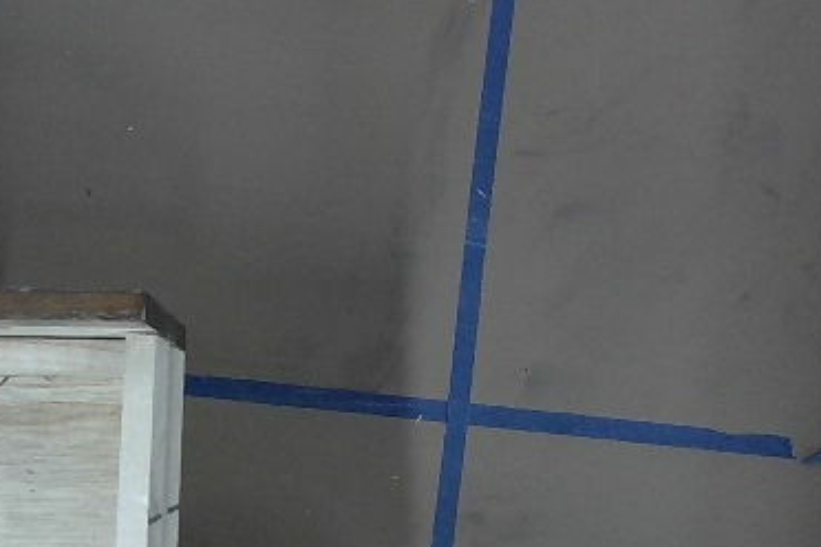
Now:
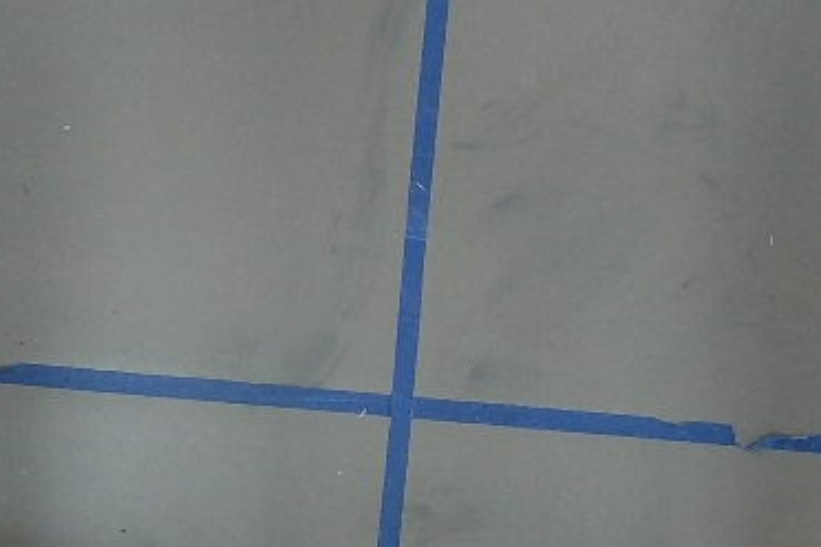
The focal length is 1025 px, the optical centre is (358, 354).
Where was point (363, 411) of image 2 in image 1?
[418, 416]
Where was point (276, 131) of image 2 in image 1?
[339, 136]
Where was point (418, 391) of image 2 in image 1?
[474, 398]
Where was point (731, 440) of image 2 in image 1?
[788, 452]
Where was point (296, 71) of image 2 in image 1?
[360, 76]
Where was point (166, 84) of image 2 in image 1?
[230, 88]
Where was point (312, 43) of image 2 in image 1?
[376, 48]
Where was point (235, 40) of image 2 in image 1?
[299, 45]
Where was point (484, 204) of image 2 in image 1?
[544, 212]
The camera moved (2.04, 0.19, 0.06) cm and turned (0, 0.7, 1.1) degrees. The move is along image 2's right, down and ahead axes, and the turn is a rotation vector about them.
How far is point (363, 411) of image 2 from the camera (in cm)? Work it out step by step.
Match in image 1: (418, 416)
Lens distortion: small
With the camera's turn undone = (418, 416) rotated by (0, -0.7, -1.1) degrees = (407, 415)
Shift in x = 407 - 363 = 44 px
Pixels from centre = 407 - 358 = 49 px
Depth = (focal length × move right - pixels from centre × move ahead) / shift = (1025 × 2.04 - 49 × 0.06) / 44 = (2091 - 2.94) / 44 = 2088.06 / 44 = 47.5 cm
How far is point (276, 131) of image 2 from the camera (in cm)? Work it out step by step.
Match in image 1: (339, 136)
Lens distortion: small
With the camera's turn undone = (339, 136) rotated by (0, -0.7, -1.1) degrees = (322, 136)
Shift in x = 322 - 276 = 46 px
Pixels from centre = 322 - 358 = -36 px
Depth = (focal length × move right - pixels from centre × move ahead) / shift = (1025 × 2.04 - (-36) × 0.06) / 46 = (2091 - (-2.16)) / 46 = 2093.16 / 46 = 45.5 cm
